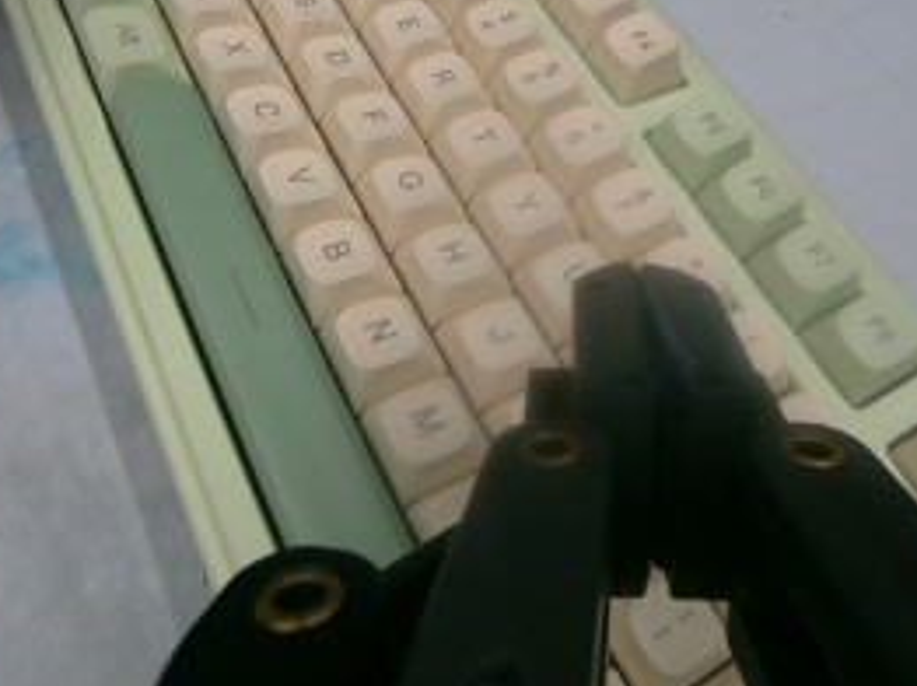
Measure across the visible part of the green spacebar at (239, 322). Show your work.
True size ≈ 1.7 cm
Edges: (200, 341), (292, 298)
Size in the image = sqrt((292 - 200)^2 + (341 - 298)^2) = 102 px
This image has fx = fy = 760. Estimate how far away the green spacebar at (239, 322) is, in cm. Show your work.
Distance = focal length * true size / size in the image = 760 * 1.7 / 102 = 12.7 cm
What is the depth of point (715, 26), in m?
0.250
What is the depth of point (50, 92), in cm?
15.8
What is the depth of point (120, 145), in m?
0.153
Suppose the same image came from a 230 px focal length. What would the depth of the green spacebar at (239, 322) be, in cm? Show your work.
Distance = focal length * true size / size in the image = 230 * 1.7 / 102 = 3.8 cm
